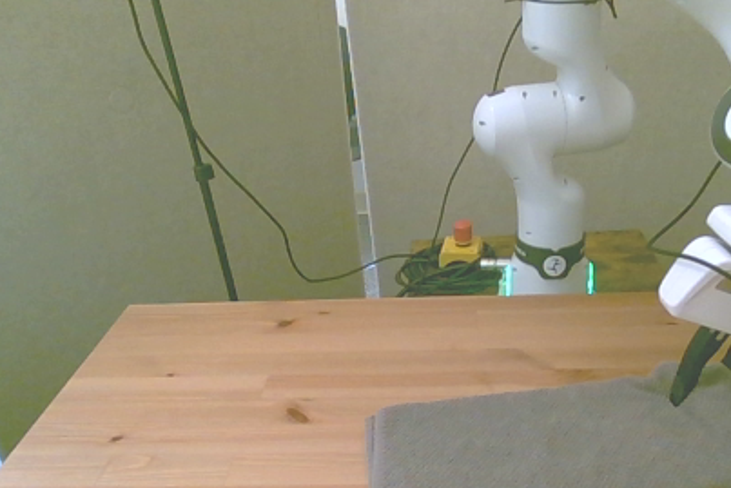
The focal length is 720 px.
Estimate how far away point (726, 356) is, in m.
0.743
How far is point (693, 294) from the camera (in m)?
0.659
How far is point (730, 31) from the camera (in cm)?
76.3
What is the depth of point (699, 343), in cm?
71.6
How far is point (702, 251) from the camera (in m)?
0.652
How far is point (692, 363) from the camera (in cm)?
72.5
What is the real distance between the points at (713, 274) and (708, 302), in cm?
3.2
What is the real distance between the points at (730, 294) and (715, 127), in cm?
15.8
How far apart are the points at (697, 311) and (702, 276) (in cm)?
4.0
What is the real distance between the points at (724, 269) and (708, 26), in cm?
30.3
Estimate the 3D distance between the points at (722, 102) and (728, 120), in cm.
2.2
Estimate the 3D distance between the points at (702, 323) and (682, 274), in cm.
7.4
